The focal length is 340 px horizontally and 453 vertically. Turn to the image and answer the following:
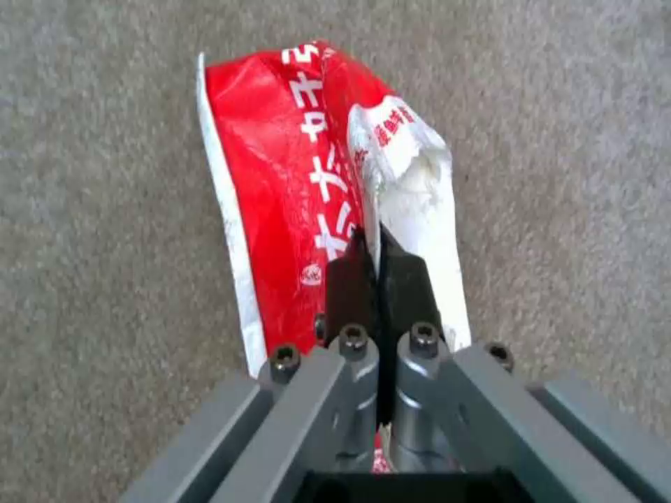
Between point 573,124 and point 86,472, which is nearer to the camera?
point 86,472

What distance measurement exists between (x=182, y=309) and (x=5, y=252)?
2.77 inches

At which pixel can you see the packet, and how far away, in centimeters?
(293, 195), 15.0 centimeters

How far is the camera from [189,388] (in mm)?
146

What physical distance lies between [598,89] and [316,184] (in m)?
0.170

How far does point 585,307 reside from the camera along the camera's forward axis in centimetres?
18.3

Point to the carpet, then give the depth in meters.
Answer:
(105, 209), 0.145 meters

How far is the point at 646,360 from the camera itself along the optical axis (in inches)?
7.40

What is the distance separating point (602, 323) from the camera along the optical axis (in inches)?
7.26

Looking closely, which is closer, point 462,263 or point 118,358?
point 118,358

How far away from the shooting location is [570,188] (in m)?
0.186

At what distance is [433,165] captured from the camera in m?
0.149

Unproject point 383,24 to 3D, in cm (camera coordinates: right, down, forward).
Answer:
(2.4, -8.7, 17.2)

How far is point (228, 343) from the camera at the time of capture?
0.150 metres

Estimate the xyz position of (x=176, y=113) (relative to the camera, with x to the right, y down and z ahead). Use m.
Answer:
(-0.072, -0.047, 0.152)

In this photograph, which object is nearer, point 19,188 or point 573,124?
point 19,188

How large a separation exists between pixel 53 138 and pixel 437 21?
0.184m

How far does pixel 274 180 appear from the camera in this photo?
0.151 meters

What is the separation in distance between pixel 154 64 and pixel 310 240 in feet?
0.301
